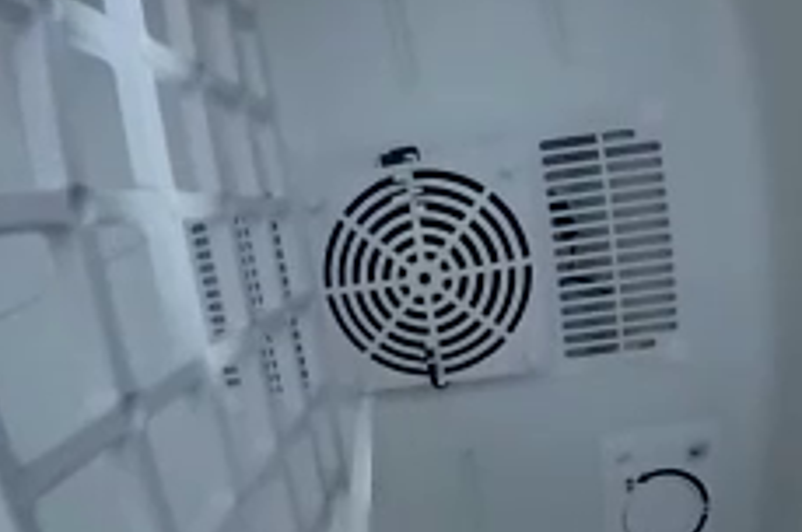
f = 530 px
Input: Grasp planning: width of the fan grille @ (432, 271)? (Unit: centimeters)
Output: 8
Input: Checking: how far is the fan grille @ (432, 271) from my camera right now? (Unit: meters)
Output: 0.19
